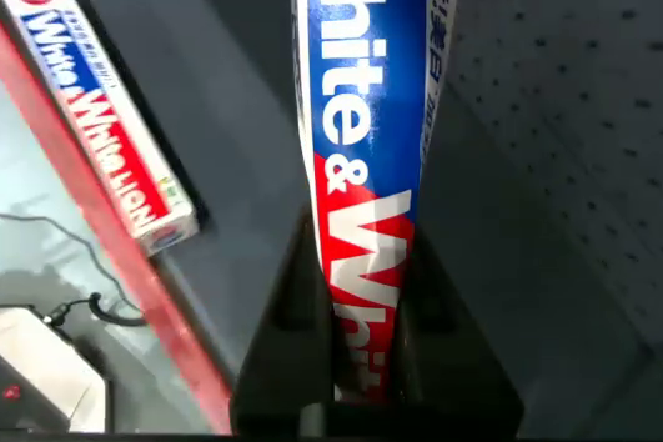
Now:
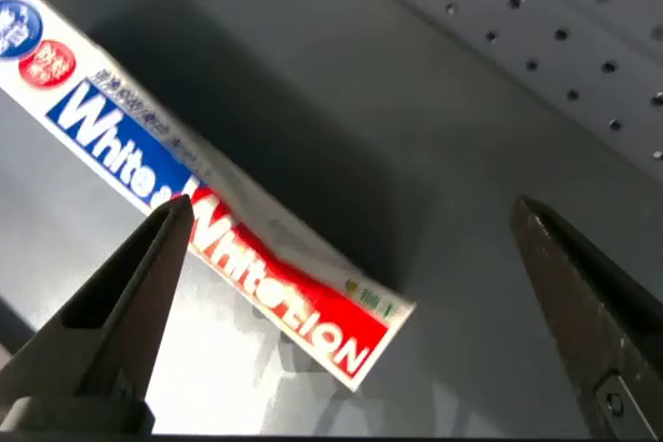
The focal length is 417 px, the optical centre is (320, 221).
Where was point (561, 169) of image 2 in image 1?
[498, 181]
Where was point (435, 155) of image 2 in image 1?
[433, 149]
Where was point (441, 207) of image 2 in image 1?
[429, 176]
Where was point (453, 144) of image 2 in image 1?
[444, 147]
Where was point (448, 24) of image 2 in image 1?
[460, 83]
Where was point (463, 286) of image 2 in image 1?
[430, 221]
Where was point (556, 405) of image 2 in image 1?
[464, 301]
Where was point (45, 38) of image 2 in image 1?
out of view
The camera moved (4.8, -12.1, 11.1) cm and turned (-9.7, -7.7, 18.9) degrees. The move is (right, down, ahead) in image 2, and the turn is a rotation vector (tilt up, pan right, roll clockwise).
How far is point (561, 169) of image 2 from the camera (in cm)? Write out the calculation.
In image 1: (498, 181)
Lens distortion: small
With the camera's turn undone = (498, 181) rotated by (9.7, 7.7, -18.9) degrees = (540, 31)
Parallax in y = 31 − 169 = -138 px
Pixels from centre = 31 − 221 = -190 px
Depth = (focal length × move down − pixels from centre × move ahead) ÷ parallax = (417 × (-12.1) − (-190) × 11.1) ÷ (-138) = (-5045.7 − (-2109)) ÷ (-138) = -2936.7 ÷ (-138) = 21.3 cm
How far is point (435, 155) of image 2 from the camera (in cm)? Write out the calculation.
In image 1: (433, 149)
Lens distortion: small
With the camera's turn undone = (433, 149) rotated by (9.7, 7.7, -18.9) degrees = (458, 23)
Parallax in y = 23 − 155 = -132 px
Pixels from centre = 23 − 221 = -198 px
Depth = (focal length × move down − pixels from centre × move ahead) ÷ parallax = (417 × (-12.1) − (-198) × 11.1) ÷ (-132) = (-5045.7 − (-2197.8)) ÷ (-132) = -2847.9 ÷ (-132) = 21.6 cm
